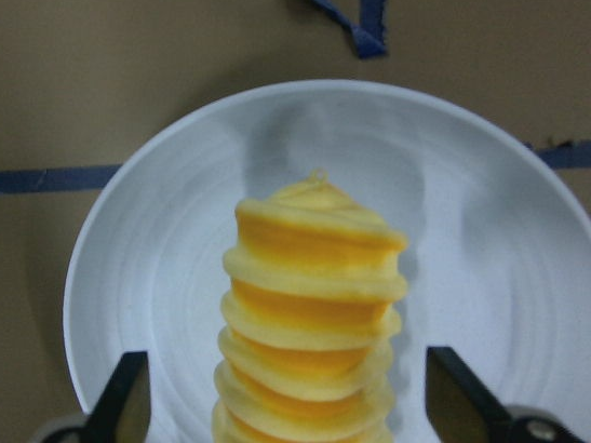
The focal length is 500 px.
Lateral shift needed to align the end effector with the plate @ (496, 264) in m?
right: 0.081 m
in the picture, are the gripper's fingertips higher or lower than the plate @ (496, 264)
lower
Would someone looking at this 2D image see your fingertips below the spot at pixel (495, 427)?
no
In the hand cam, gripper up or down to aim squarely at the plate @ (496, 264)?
up
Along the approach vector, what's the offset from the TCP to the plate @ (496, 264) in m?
0.031 m
